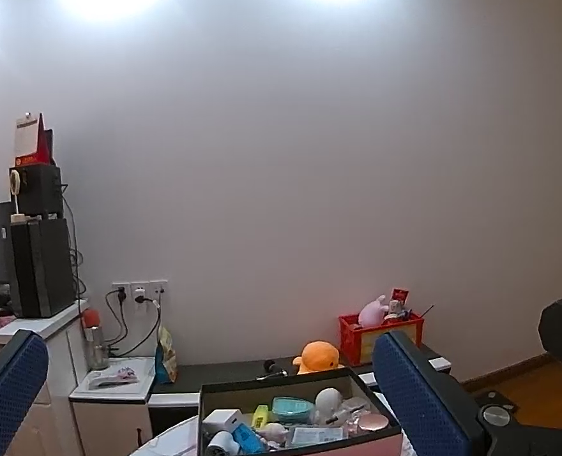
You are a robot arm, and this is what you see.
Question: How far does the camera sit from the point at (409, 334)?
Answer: 1.537 m

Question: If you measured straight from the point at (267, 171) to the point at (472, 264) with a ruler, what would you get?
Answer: 1.128 m

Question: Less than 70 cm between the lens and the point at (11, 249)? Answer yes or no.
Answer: no

